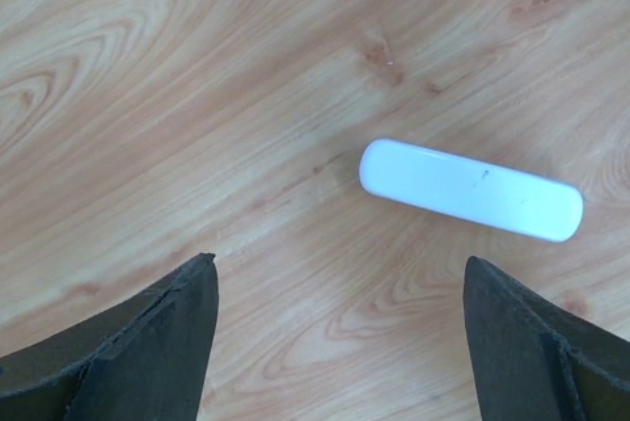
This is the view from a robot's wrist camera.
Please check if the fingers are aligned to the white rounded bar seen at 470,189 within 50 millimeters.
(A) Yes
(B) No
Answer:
B
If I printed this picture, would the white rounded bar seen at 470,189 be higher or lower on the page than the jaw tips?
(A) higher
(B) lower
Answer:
A
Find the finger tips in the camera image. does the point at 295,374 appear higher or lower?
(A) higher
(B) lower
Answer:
B
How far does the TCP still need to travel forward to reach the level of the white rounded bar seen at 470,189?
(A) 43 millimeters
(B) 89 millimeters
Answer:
B
